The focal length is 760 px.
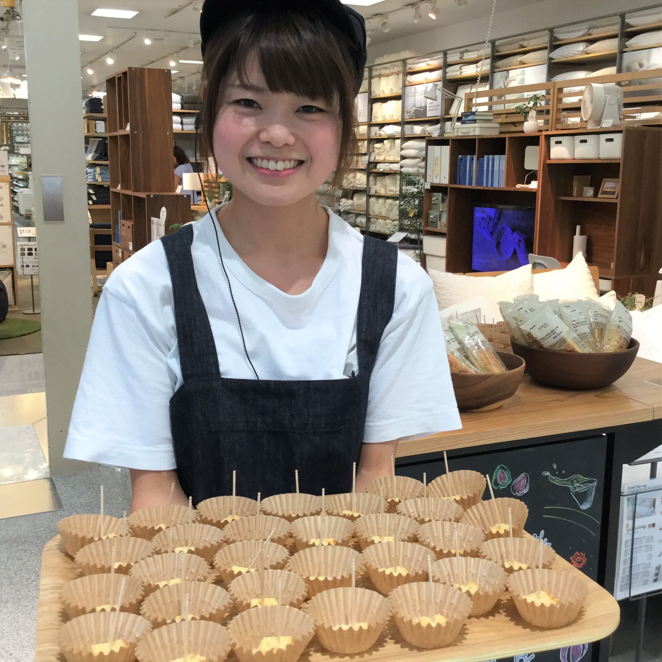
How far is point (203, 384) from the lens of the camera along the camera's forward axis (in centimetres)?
114

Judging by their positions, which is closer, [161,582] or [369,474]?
[161,582]

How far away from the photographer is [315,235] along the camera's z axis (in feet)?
4.24

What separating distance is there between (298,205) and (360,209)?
33.7ft

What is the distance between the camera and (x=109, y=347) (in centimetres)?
115

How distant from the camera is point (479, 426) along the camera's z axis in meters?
1.96

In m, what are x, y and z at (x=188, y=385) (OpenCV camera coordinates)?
(-0.22, 0.08, 1.14)

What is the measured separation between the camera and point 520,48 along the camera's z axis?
320 inches

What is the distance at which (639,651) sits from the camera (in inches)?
88.7

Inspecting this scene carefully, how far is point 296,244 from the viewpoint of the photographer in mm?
1267

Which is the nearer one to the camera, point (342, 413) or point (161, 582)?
point (161, 582)

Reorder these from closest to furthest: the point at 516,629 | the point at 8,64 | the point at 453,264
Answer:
the point at 516,629 → the point at 453,264 → the point at 8,64

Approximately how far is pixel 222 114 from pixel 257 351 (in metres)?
0.36

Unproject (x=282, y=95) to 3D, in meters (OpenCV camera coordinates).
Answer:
(-0.07, -0.34, 1.08)

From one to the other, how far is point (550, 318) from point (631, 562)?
748 millimetres

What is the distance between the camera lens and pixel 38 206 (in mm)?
3475

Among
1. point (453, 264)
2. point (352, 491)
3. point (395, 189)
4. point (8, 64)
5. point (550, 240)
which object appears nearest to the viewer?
point (352, 491)

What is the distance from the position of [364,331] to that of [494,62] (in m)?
8.11

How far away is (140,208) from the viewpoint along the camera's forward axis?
623 centimetres

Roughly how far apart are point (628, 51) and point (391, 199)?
166 inches

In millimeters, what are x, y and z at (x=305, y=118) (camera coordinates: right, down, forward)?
(-38, -311, 1108)

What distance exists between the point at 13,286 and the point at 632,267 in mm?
5644

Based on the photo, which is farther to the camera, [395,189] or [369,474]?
[395,189]
